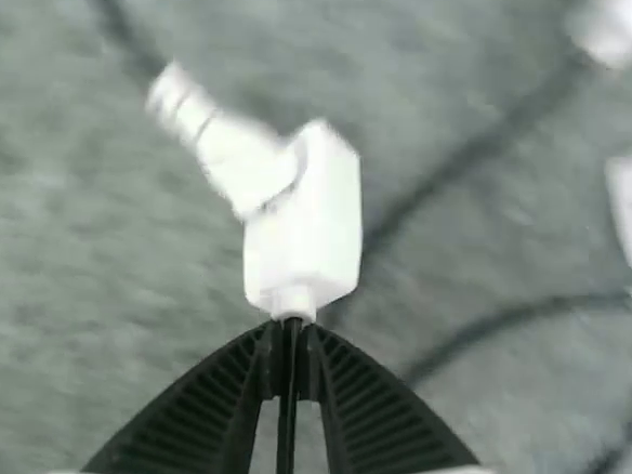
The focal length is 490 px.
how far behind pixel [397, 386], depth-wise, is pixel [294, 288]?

~0.031 m.

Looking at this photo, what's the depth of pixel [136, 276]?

~0.163 m.

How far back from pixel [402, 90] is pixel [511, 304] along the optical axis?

~0.036 m.

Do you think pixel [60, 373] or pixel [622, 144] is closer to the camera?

Pixel [60, 373].

